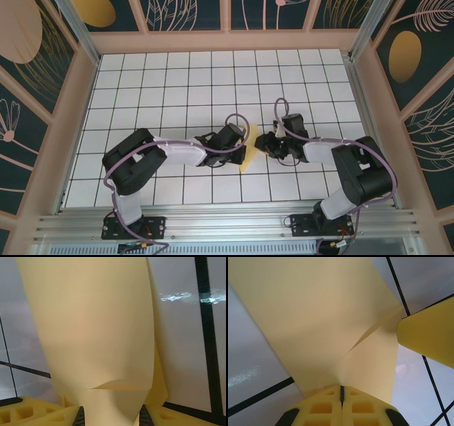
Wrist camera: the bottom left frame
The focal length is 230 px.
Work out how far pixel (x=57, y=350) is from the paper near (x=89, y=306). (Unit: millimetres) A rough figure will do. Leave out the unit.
45
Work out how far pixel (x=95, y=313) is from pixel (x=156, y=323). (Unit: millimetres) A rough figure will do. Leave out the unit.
34
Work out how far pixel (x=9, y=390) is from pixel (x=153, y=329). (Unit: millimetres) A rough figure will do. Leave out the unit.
208
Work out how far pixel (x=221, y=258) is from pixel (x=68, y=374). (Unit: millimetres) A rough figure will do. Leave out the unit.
106
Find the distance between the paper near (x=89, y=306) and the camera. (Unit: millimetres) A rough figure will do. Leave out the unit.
112
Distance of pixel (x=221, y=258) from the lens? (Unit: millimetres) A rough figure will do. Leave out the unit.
66
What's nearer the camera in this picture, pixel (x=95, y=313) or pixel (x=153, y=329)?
pixel (x=153, y=329)
